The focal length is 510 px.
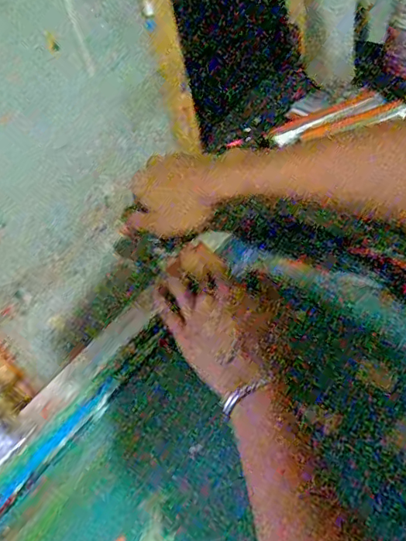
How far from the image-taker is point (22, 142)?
47.1 centimetres

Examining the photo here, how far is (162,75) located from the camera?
560 millimetres

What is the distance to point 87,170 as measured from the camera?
21.55 inches

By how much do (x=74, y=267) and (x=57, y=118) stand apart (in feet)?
0.587

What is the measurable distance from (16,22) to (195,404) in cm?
35.4

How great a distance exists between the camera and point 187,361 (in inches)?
17.77

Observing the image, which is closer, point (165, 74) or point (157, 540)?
point (157, 540)

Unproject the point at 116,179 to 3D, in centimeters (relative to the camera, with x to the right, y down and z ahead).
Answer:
(-9.9, -10.7, 57.8)

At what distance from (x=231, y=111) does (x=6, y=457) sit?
481mm

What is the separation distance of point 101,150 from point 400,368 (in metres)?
0.368

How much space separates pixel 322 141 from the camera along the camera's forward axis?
61.5 cm

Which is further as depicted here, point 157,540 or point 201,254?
point 201,254

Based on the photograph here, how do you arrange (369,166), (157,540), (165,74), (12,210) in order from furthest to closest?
(369,166)
(165,74)
(12,210)
(157,540)

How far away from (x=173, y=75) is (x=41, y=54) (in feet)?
0.576

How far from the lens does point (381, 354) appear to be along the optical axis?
1.490ft

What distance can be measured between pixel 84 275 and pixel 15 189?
0.500 ft

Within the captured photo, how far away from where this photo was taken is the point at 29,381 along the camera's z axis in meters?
0.613

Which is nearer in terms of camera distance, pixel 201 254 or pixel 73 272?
pixel 201 254

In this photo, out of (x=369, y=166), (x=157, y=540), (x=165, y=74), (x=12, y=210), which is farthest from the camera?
(x=369, y=166)

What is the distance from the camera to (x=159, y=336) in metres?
0.461

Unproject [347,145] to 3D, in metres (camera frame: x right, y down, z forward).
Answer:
(0.181, -0.158, 0.610)

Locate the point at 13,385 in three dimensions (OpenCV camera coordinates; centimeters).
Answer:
(-20.9, 12.2, 60.4)

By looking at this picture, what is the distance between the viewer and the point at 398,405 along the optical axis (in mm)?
438
